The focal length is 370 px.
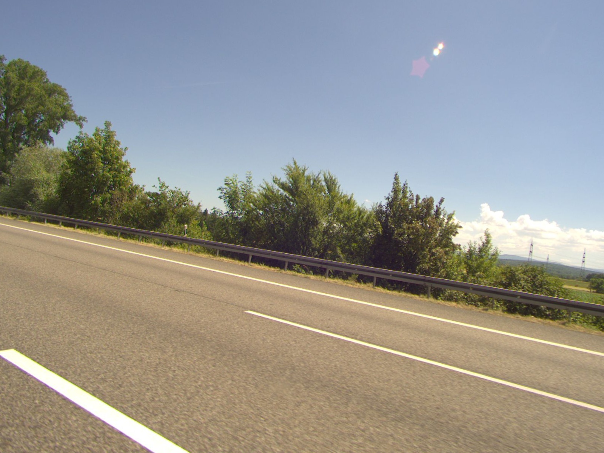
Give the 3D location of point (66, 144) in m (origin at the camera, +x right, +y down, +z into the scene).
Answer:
(-17.98, -6.03, 29.27)

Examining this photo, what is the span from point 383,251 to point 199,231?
15.2m

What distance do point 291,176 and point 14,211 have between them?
22710 mm

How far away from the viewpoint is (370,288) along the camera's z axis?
1302 centimetres

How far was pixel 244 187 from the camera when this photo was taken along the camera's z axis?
70.2 ft

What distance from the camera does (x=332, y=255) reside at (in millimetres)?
18501

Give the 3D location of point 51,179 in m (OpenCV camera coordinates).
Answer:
(-22.35, -3.97, 34.09)

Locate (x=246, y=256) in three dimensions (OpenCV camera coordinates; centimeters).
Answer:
(-300, 156, 2030)

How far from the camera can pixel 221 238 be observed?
65.9 ft

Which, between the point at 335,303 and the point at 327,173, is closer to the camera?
the point at 335,303

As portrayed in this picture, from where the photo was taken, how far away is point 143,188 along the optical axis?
3060 centimetres

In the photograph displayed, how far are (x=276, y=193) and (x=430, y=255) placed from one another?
8.12m

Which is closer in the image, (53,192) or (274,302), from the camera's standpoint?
(274,302)

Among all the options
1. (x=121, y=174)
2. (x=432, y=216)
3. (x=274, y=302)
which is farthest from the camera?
(x=121, y=174)

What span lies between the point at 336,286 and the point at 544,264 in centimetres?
786

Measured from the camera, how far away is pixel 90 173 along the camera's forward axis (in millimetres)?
28132

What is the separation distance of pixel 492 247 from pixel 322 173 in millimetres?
8924

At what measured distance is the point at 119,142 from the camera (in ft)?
99.1

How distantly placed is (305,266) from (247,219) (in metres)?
4.95

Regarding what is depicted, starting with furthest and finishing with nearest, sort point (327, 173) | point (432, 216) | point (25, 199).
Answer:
point (25, 199)
point (327, 173)
point (432, 216)

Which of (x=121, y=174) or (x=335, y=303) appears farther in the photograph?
(x=121, y=174)

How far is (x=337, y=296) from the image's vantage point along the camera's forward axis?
1035 cm

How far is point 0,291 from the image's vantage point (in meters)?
6.21
